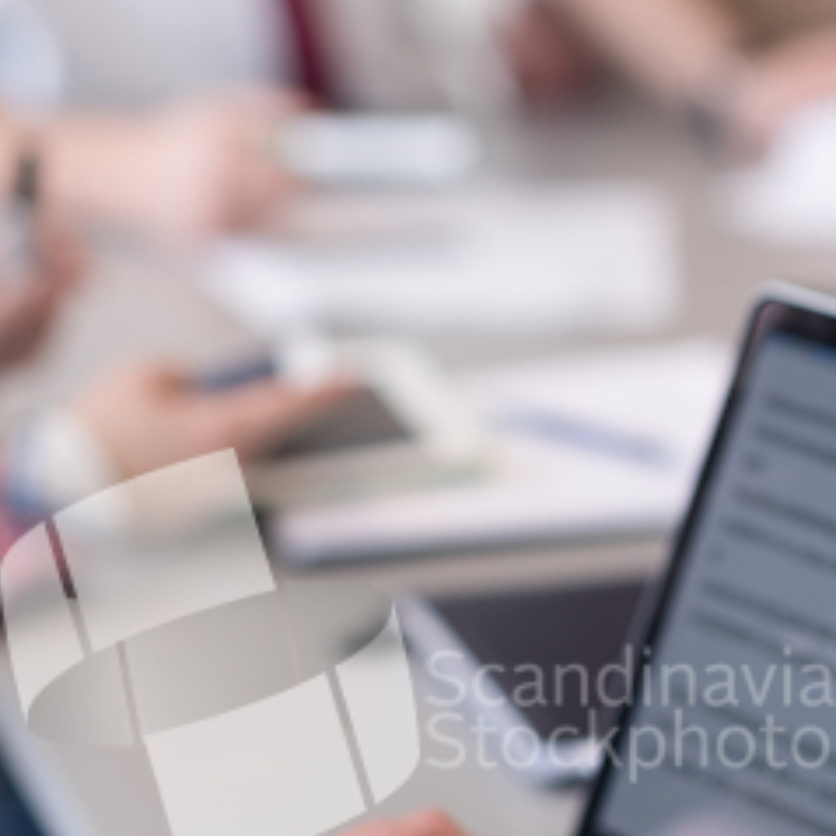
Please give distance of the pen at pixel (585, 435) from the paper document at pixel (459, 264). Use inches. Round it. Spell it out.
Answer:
thirteen inches
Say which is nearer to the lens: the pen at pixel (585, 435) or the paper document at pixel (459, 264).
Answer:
the pen
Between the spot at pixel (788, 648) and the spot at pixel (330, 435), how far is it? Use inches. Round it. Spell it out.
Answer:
eighteen inches
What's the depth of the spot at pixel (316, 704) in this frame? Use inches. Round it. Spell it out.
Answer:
thirty-six inches
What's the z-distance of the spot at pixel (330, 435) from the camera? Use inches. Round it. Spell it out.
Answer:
fifty-four inches
